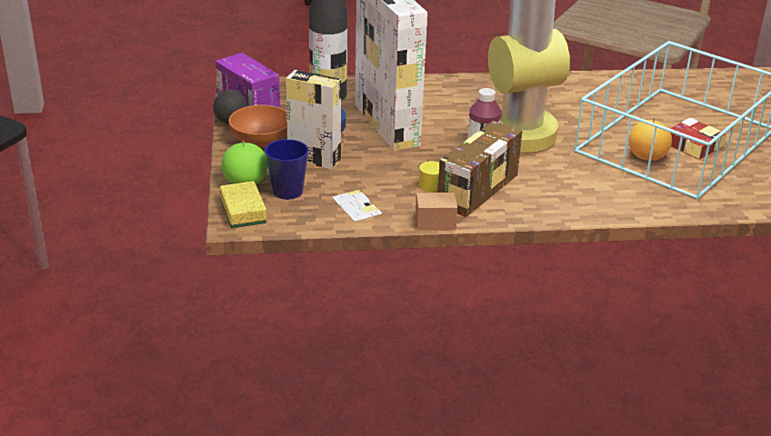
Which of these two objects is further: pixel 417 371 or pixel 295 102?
pixel 417 371

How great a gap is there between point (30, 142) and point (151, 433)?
154.5 centimetres

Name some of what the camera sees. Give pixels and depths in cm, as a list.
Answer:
- box (698,133): 209.5 cm
- card (356,205): 190.0 cm

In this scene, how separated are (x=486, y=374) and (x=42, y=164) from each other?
1.734 m

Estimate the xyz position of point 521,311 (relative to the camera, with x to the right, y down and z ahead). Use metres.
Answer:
(0.381, 0.261, 3.058)

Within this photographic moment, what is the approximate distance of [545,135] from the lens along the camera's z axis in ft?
6.766

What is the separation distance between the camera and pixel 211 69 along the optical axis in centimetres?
429.1

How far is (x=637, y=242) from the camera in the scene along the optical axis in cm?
335.7

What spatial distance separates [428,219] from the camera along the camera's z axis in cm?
183.0

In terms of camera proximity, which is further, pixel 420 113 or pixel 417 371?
pixel 417 371

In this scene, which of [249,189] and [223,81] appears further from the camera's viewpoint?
[223,81]

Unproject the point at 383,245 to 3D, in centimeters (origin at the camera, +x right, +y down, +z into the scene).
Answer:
(-0.4, 4.7, 183.8)

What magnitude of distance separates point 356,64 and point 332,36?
7.2 cm

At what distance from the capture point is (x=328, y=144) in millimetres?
1974

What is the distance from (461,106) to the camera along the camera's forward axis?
87.52 inches

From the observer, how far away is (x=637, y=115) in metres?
2.210

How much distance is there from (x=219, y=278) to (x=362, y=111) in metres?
1.126

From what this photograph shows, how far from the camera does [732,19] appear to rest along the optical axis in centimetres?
485.1
